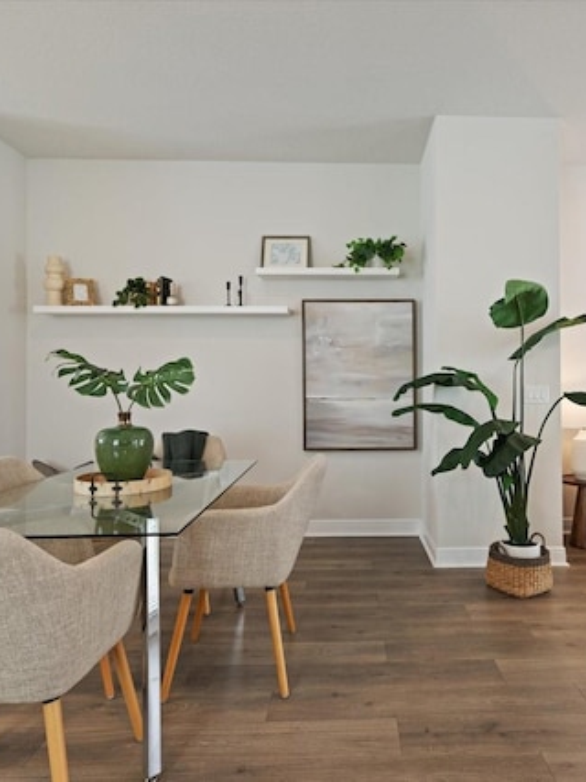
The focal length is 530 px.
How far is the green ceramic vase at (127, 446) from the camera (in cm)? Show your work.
Endpoints: (124, 412), (124, 481)
True span ≈ 27.5 cm
Span in the image = 481 − 412 = 69 px
Depth = focal length × true span ÷ span in the image = 530 × 27.5 ÷ 69 = 211.2 cm
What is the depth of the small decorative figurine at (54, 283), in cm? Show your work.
Endpoints: (56, 255), (54, 305)
True span ≈ 37.8 cm
Span in the image = √((56 − 54)² + (305 − 255)²) = 50 px
Depth = focal length × true span ÷ span in the image = 530 × 37.8 ÷ 50 = 400.7 cm
